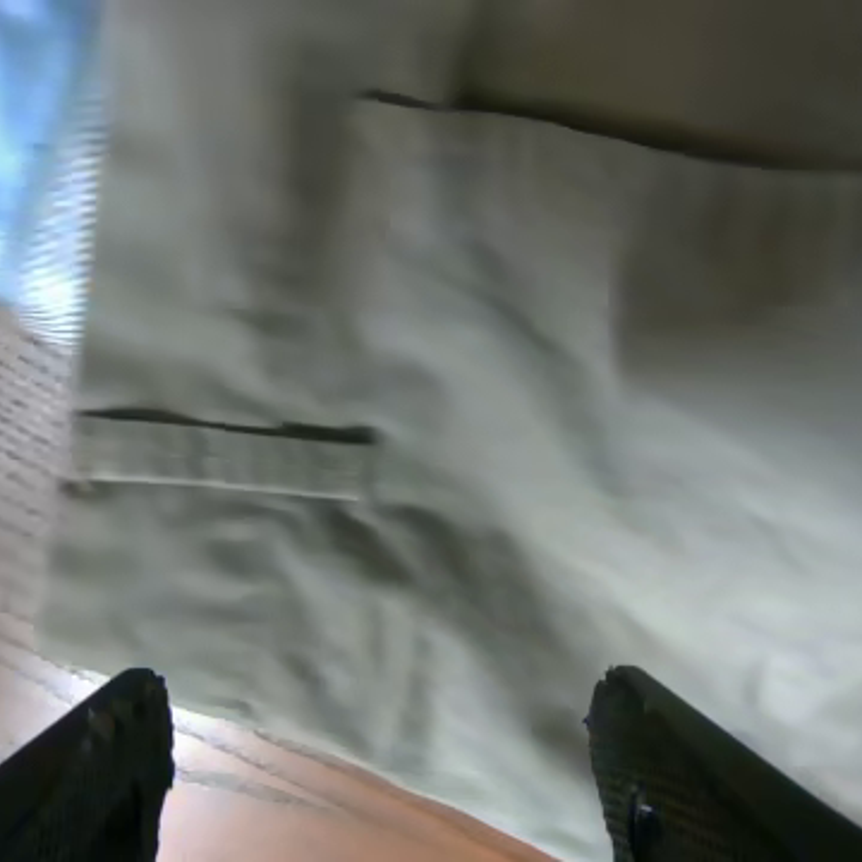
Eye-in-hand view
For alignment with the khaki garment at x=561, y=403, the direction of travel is right.
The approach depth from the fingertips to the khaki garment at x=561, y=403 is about 9 centimetres.
